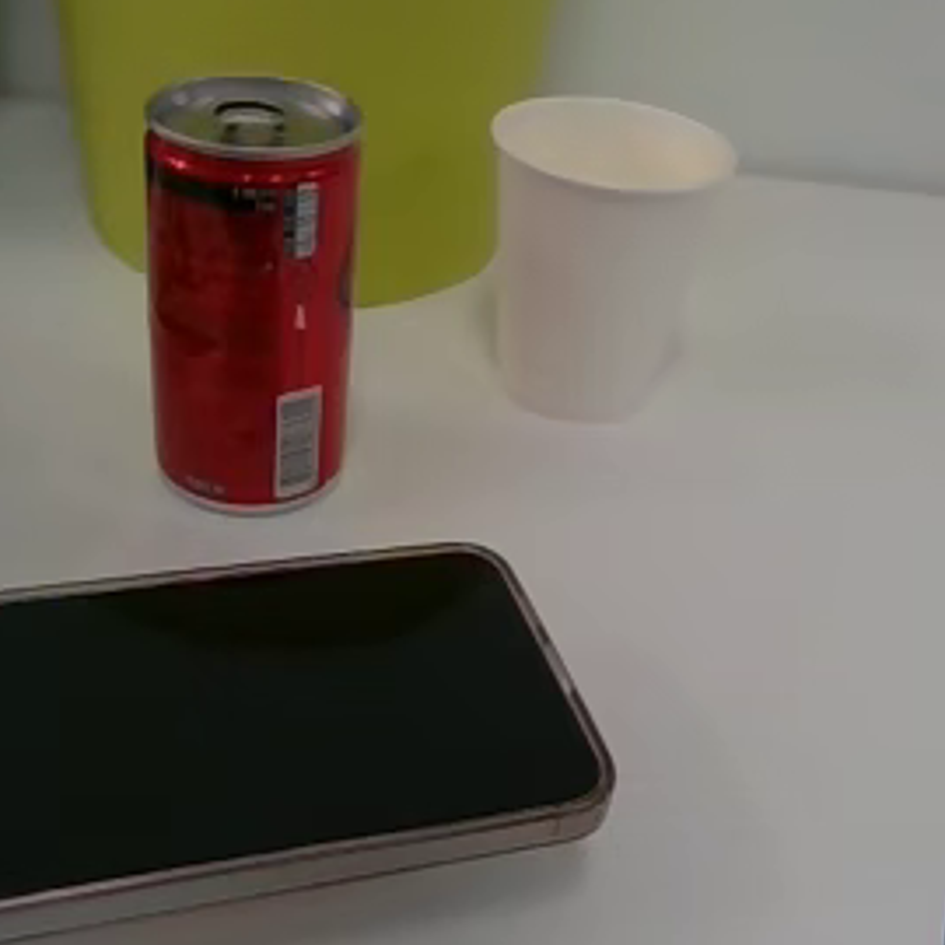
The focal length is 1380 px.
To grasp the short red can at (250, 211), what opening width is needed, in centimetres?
approx. 5.0 cm
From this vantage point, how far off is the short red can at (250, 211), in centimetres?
approx. 32.0 cm
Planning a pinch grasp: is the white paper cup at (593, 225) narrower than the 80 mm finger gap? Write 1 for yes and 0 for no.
1
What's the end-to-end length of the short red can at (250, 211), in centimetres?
approx. 11.1 cm
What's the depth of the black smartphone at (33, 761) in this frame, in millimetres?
approx. 251 mm
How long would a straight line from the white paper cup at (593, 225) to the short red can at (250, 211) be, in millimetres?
approx. 107 mm
